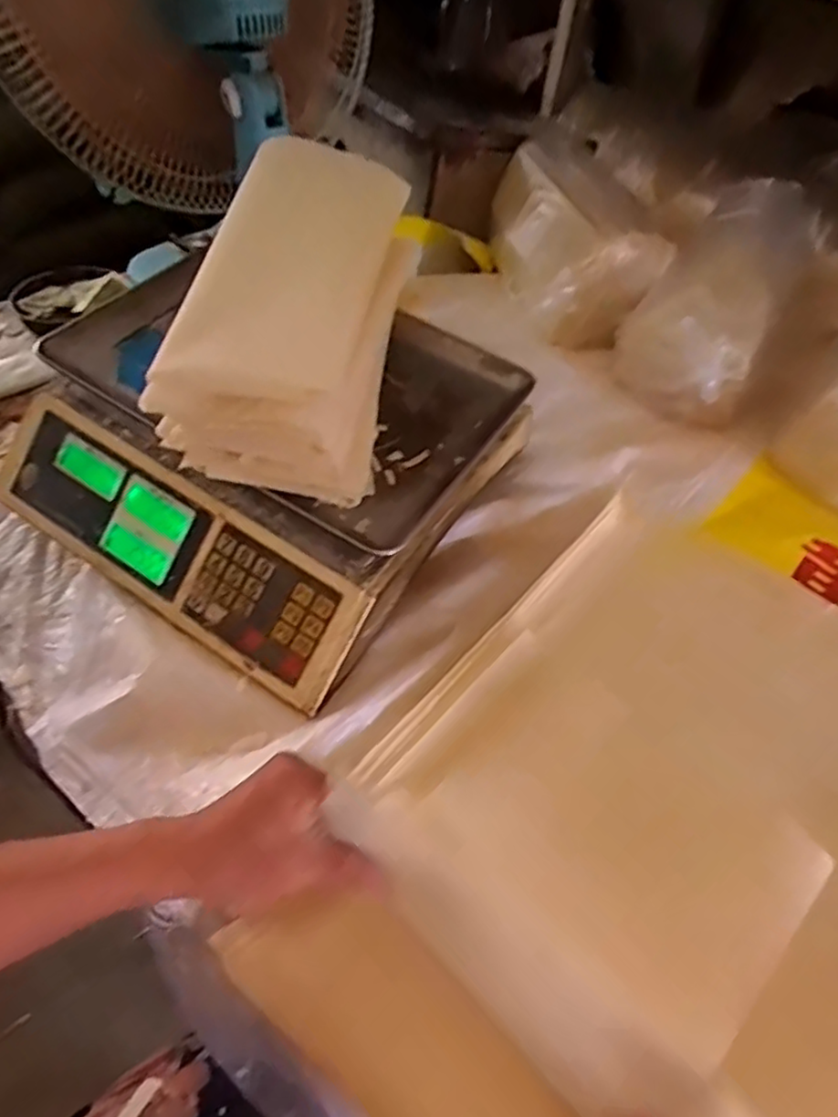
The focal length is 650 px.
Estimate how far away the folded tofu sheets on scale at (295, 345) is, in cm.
46.4
